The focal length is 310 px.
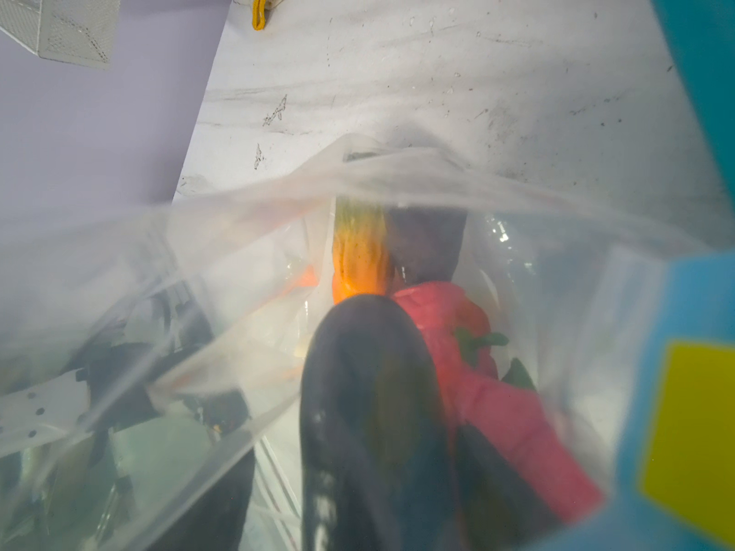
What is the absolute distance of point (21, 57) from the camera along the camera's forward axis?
1.108ft

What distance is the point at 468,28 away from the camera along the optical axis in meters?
0.22

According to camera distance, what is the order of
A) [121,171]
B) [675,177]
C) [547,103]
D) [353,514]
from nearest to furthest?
1. [353,514]
2. [675,177]
3. [547,103]
4. [121,171]

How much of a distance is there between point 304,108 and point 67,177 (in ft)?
1.36

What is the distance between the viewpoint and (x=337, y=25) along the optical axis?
0.29 meters

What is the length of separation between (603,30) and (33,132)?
0.62 meters

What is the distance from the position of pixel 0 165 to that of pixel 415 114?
0.55 metres

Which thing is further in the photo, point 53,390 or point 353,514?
point 53,390

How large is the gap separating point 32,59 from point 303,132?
1.159ft

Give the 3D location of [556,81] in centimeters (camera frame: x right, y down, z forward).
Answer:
(11.7, -11.3, 19.6)

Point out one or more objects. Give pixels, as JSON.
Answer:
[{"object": "dark eggplant", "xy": [369, 405]}]

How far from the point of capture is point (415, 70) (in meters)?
0.25

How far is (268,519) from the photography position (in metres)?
0.39

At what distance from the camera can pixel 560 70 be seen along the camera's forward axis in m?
0.19

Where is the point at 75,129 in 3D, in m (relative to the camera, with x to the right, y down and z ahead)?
(-0.419, -0.196, 0.413)

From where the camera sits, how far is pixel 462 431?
3.64 inches

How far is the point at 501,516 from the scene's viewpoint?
0.07 metres

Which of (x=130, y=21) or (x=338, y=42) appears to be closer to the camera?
(x=338, y=42)
